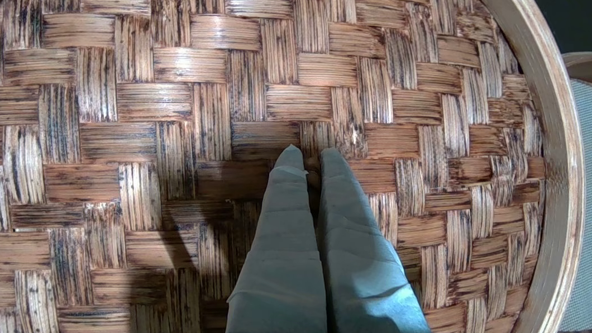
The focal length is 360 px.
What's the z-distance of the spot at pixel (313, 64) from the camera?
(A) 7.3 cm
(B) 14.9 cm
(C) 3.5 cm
B
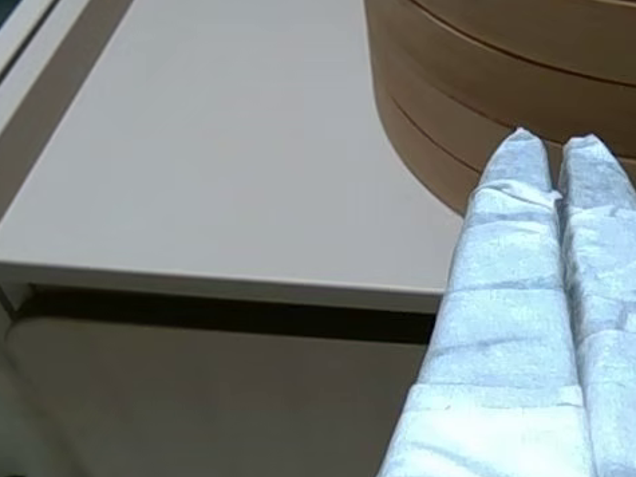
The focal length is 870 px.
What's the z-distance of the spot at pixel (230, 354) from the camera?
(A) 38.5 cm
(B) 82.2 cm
A
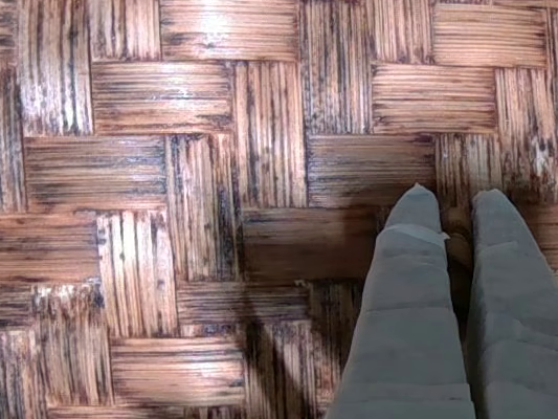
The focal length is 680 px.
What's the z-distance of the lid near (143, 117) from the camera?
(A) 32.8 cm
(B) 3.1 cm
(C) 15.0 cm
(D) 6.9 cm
C
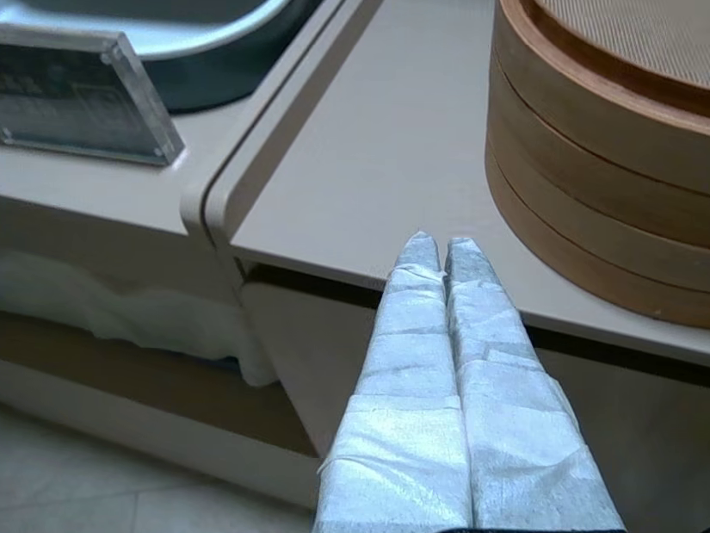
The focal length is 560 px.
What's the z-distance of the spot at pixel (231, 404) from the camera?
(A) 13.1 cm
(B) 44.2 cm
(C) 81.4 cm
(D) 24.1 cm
C
